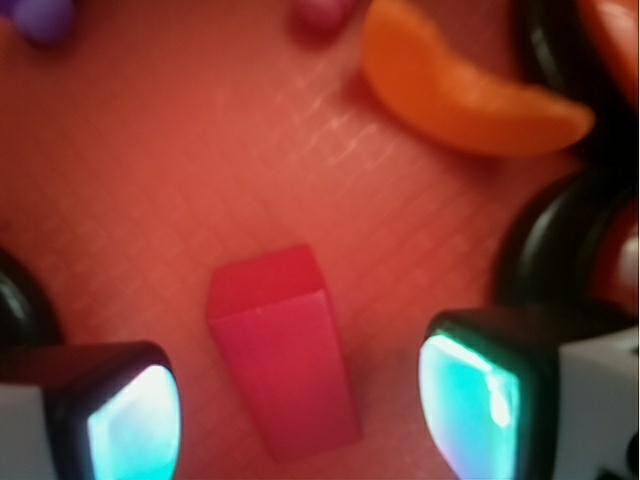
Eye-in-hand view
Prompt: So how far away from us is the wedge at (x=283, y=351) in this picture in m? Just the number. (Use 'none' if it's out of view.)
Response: 0.081

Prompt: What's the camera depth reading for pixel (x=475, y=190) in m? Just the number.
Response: 0.104

